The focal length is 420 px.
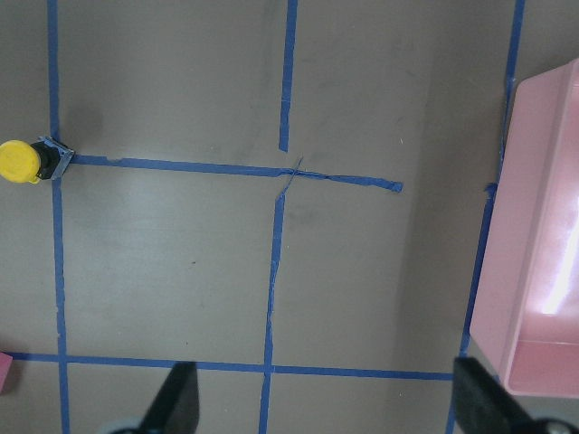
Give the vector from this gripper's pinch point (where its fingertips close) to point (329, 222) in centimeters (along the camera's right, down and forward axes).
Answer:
(3.2, -5.3, 31.0)

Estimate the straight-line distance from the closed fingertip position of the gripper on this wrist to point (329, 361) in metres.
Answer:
0.36

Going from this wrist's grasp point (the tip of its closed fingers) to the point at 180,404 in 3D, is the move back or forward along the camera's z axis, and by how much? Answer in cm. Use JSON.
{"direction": "back", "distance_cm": 3.7}

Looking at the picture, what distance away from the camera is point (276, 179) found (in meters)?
0.46

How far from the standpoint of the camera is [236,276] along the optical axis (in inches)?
18.87

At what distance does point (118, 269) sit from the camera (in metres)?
0.47

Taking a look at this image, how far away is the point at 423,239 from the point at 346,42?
229 mm

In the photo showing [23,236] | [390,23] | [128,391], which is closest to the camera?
[390,23]

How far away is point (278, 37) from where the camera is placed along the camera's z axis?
0.43m

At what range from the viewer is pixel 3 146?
369 millimetres

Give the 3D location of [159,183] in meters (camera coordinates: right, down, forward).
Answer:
(-0.142, -0.037, 0.456)

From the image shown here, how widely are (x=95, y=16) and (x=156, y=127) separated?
0.12 m

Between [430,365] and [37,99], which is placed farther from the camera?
[430,365]

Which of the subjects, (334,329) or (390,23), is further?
(334,329)

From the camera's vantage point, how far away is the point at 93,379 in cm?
50.0

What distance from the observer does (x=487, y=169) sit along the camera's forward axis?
0.46m

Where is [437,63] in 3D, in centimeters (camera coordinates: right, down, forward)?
(15.4, -16.2, 43.9)

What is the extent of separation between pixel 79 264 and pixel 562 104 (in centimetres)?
50.7

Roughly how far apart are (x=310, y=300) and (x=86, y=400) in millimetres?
297

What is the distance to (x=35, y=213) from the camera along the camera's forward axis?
45.8cm

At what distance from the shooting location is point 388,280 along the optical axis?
0.48 m

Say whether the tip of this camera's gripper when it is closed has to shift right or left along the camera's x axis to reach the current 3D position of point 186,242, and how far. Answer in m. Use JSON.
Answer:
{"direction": "left", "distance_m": 0.128}

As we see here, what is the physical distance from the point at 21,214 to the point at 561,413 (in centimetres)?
69.1

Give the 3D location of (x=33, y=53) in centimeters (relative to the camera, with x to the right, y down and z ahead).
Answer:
(-26.1, -16.8, 42.5)

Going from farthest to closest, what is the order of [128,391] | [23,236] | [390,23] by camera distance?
[128,391], [23,236], [390,23]

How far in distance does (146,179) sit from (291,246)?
0.574 ft

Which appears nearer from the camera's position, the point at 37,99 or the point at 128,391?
the point at 37,99
